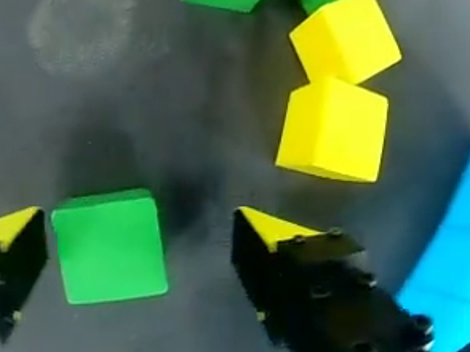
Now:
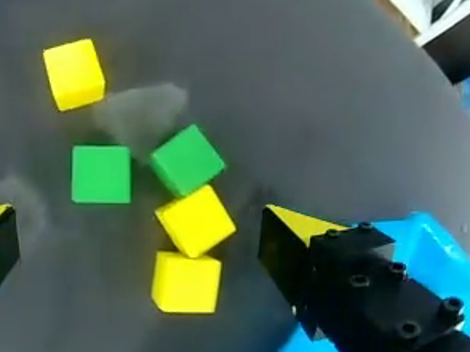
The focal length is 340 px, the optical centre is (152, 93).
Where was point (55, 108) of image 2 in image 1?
out of view
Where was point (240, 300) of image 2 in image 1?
[376, 190]
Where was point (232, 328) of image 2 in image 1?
[361, 234]
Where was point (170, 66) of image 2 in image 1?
out of view
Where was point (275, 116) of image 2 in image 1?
out of view
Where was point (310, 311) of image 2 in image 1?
on the gripper
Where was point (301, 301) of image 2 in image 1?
on the gripper
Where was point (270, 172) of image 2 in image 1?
[410, 27]
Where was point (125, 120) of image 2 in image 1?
out of view
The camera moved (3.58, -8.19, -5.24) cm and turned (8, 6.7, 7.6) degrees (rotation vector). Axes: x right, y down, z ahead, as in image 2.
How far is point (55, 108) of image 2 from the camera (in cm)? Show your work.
In image 1: out of view, so can't triangulate
Depth ≈ 20.6 cm
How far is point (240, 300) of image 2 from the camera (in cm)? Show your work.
In image 1: (376, 190)
Lens distortion: too large to triangulate
Depth ≈ 17.9 cm
